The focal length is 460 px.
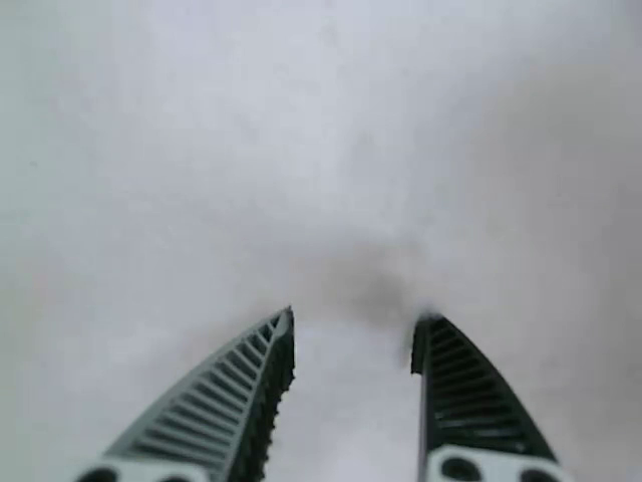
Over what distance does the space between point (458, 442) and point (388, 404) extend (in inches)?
1.48

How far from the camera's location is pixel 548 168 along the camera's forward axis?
11.1 centimetres

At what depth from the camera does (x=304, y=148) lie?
113 mm

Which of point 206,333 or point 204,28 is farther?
point 206,333

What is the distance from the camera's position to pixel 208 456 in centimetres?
9.6

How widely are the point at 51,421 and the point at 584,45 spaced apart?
0.190m

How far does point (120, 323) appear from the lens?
14.2 cm

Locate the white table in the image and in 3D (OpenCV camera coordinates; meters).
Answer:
(301, 151), at (-0.002, -0.021, 0.113)

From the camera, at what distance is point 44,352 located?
147 mm

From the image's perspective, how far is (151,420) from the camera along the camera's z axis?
0.336ft

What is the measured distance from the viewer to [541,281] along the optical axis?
0.119m

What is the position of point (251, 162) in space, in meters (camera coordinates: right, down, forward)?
(-0.016, -0.019, 0.119)

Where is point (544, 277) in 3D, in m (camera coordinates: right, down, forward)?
(0.060, 0.011, 0.119)

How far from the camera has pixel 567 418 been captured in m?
0.135

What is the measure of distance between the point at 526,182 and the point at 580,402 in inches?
2.68

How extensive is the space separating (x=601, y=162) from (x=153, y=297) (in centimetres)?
12.6
